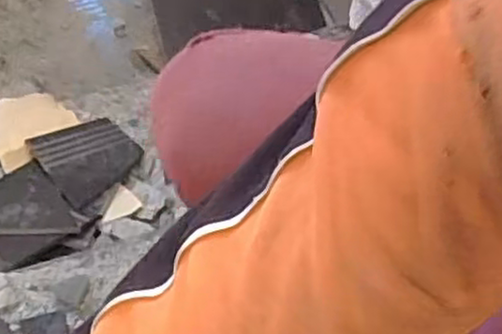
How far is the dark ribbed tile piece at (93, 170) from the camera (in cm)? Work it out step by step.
Edge pixels: (51, 181), (119, 126)
Actual size ≈ 11.9 cm
Size in pixels = √((119 - 51)² + (181 - 126)²) = 87 px
Focal length ≈ 710 px
Distance from the camera = focal length · actual size / size in pixels = 710 · 11.9 / 87 = 97.1 cm
